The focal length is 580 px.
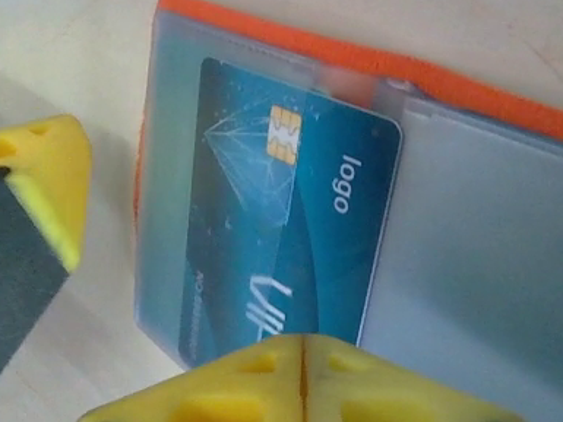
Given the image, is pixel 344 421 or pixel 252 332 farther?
pixel 252 332

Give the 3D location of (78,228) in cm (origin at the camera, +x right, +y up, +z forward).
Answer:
(-5.3, -0.4, 15.3)

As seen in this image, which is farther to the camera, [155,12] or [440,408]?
[155,12]

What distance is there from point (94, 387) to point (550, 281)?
0.605 feet

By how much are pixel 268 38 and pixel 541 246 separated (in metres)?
0.072

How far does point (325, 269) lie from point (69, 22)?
0.115 meters

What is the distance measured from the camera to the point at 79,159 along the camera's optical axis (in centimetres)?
15.8

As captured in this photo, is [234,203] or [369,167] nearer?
[369,167]

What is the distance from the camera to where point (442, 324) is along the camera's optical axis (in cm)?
11.3

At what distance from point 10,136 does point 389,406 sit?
0.115 metres

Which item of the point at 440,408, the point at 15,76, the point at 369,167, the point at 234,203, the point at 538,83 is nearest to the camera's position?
the point at 440,408

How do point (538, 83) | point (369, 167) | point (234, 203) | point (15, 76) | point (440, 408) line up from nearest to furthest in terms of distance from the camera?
point (440, 408), point (538, 83), point (369, 167), point (234, 203), point (15, 76)

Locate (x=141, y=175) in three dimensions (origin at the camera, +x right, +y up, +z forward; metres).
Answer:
(-0.042, 0.011, 0.173)

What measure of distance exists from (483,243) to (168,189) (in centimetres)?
9.2

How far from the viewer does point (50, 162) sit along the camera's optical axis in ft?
0.465

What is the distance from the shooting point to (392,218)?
0.115 m

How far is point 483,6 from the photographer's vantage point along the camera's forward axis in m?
0.096

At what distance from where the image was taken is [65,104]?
0.628ft

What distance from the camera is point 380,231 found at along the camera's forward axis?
118 millimetres

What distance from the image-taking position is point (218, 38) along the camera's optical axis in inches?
5.37

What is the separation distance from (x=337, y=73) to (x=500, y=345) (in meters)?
0.061

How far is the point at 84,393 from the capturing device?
0.236 m

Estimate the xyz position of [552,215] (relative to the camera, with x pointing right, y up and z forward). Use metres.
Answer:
(0.045, -0.001, 0.096)
